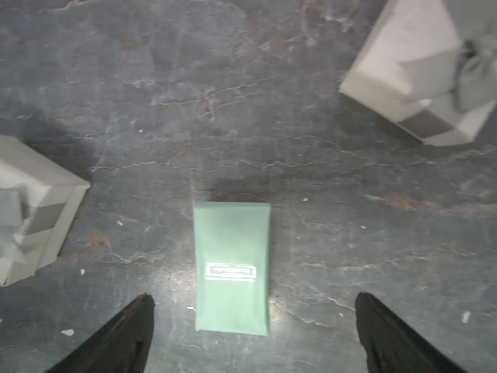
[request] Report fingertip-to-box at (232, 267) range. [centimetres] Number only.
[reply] 4.3
